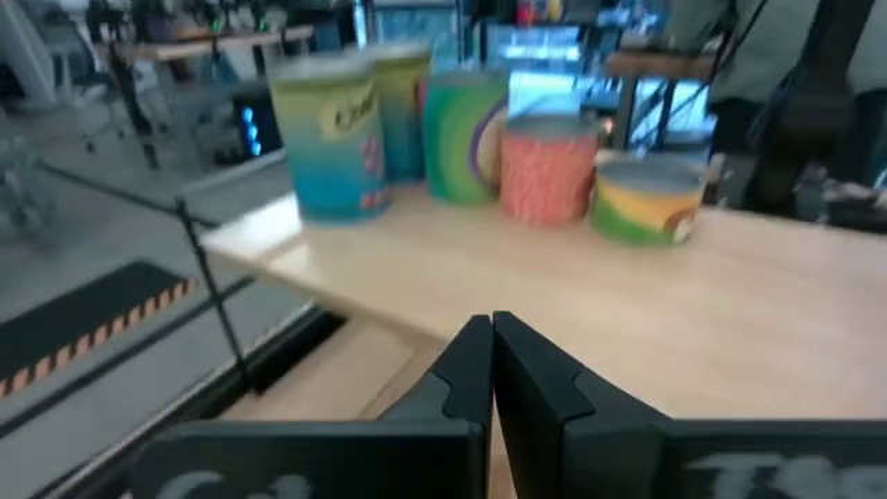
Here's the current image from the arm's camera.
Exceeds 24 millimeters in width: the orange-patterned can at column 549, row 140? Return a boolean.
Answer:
true
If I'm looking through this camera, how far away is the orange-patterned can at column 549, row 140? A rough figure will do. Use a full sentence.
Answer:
The camera sees the orange-patterned can at column 549, row 140 at a depth of 269 millimeters.
